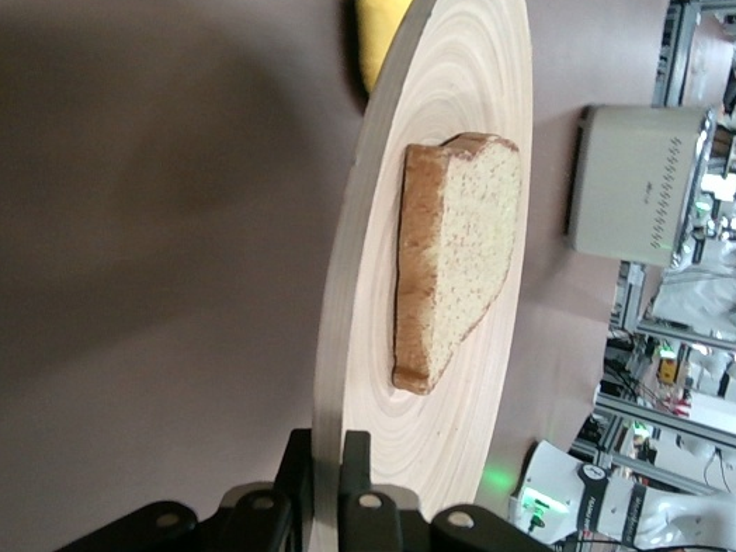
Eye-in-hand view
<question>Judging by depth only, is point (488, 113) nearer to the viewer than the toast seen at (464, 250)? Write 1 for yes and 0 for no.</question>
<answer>0</answer>
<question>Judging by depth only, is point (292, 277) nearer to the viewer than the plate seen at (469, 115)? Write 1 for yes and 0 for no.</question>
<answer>0</answer>
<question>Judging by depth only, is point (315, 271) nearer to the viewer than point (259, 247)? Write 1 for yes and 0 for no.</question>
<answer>0</answer>
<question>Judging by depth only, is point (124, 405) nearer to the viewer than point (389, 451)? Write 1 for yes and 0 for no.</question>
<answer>0</answer>
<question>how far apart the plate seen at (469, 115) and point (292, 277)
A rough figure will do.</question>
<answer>about 17cm</answer>
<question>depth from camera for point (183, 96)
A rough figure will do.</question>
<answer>about 27cm</answer>
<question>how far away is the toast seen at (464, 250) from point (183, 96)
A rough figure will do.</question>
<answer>about 16cm</answer>
